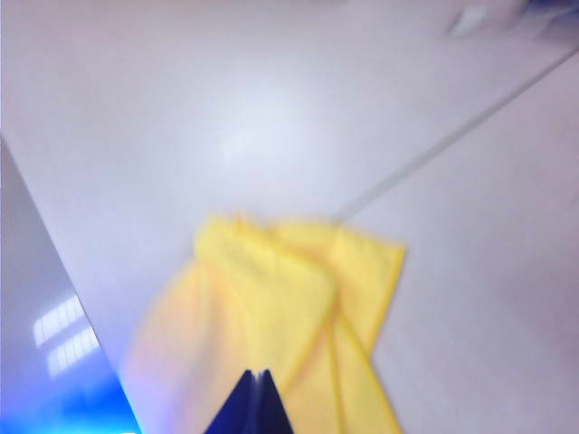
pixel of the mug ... Not in the image.
rag in frame ... Yes.
